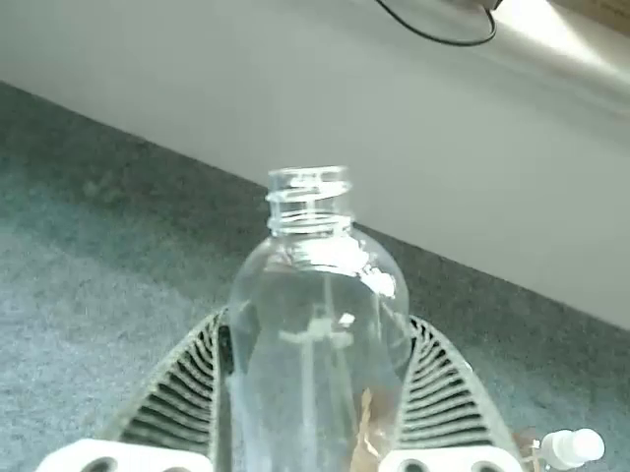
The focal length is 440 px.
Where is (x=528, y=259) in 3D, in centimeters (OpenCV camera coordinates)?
(21.6, 2.4, 47.6)

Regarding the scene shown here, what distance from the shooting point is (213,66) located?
409mm

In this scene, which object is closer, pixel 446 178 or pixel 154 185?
pixel 446 178

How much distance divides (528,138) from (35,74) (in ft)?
1.661

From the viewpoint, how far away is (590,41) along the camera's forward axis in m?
0.304

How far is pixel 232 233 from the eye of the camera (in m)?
0.458

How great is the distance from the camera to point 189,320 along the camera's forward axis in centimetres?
39.4

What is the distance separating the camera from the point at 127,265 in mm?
409

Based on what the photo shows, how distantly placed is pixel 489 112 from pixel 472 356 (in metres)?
0.236

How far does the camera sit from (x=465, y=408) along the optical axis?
0.091m

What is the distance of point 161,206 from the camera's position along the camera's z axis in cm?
45.7

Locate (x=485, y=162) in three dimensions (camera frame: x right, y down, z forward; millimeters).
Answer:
(144, -67, 401)

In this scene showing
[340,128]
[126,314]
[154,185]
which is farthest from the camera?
[154,185]

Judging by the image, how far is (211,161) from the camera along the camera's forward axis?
50.4 cm

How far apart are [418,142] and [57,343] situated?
1.144 ft

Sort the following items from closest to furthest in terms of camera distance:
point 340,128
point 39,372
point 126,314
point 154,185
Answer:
point 39,372, point 126,314, point 340,128, point 154,185

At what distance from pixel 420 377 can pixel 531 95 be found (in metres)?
0.309

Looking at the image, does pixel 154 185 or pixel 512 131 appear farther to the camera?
pixel 154 185

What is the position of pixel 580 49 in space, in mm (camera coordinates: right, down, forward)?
(170, -125, 297)

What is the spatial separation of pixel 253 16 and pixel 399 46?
0.395 ft

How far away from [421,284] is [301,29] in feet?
0.915

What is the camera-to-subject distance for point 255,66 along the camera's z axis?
395 millimetres

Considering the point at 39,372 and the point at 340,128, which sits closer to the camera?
the point at 39,372
